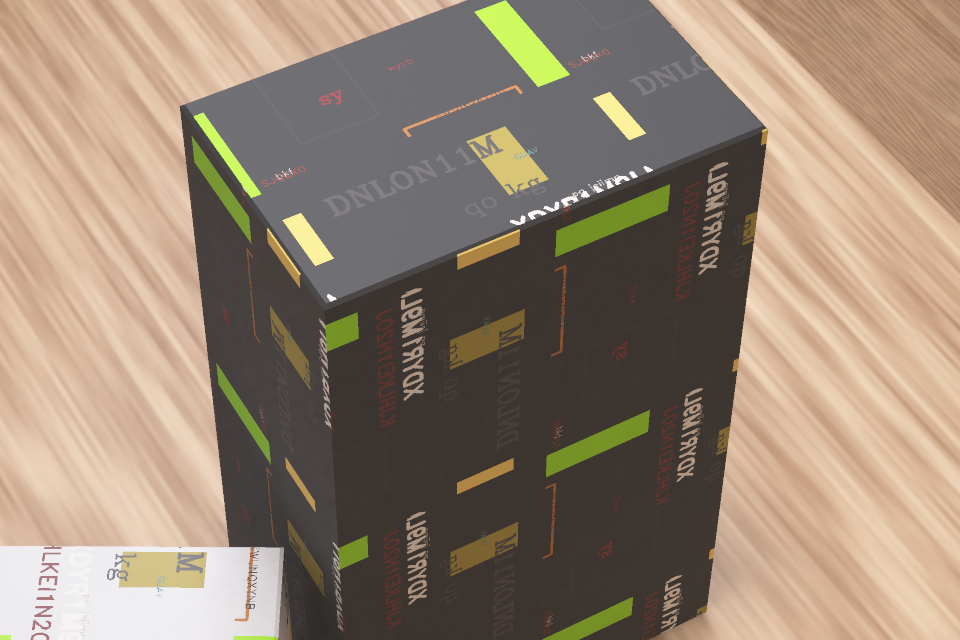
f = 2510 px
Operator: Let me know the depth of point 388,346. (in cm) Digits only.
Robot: 47.6
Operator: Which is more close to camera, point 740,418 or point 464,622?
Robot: point 464,622
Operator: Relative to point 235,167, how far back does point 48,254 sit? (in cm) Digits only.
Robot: 21.0
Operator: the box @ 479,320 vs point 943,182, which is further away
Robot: point 943,182
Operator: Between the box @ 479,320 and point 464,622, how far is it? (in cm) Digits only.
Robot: 9.9
